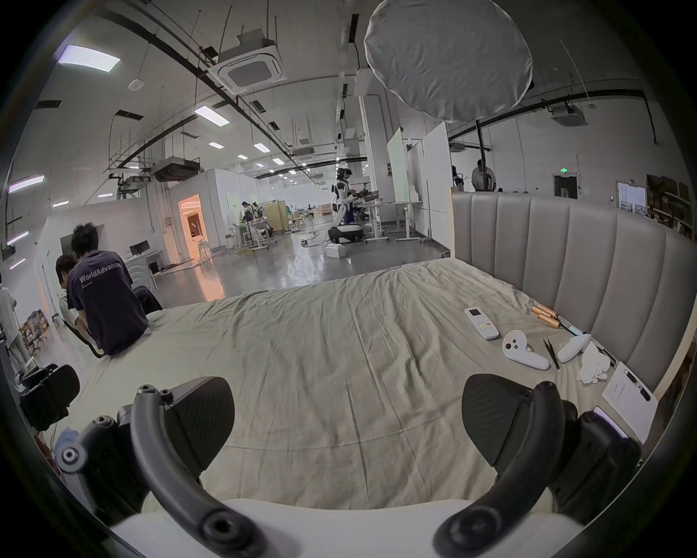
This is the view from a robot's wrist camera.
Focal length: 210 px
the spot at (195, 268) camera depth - 458.4 cm
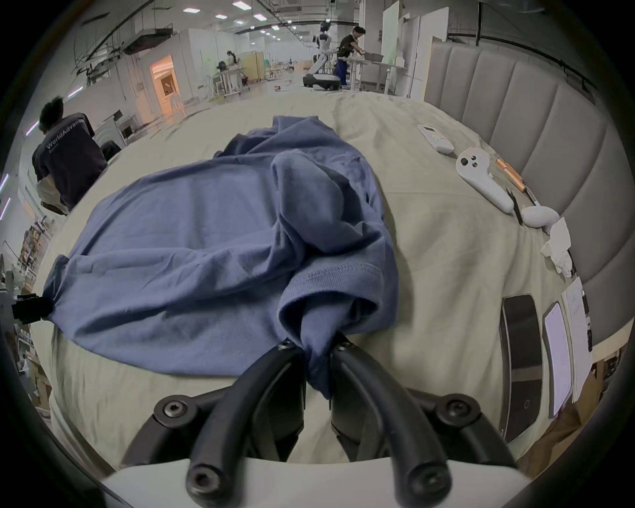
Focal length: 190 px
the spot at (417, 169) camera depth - 24.0 cm
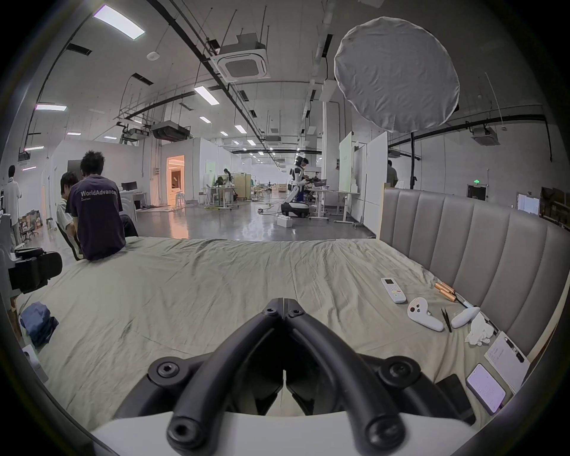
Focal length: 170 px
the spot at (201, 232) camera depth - 299.9 cm
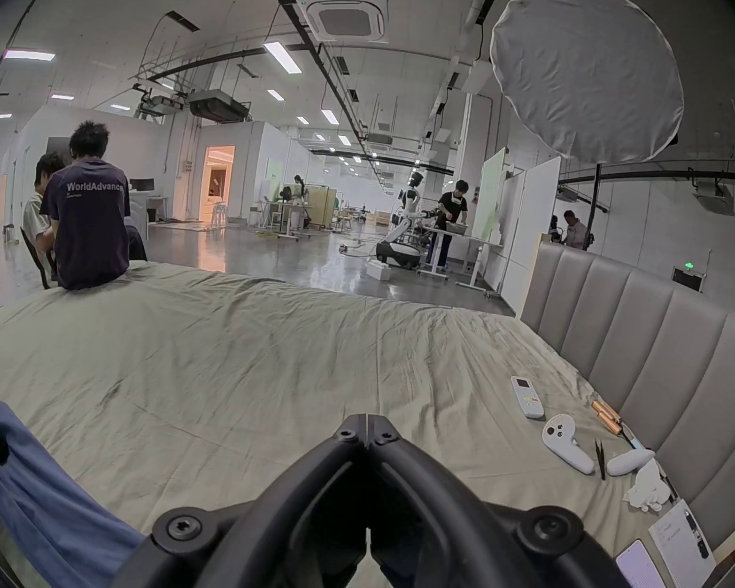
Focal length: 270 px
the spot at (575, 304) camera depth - 67.0 cm
